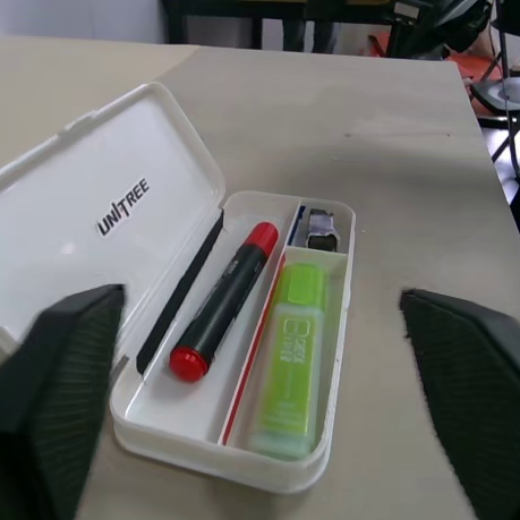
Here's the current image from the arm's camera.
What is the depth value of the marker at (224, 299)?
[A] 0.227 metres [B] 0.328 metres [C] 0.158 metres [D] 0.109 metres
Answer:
[A]
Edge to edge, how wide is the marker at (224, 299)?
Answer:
0.018 metres
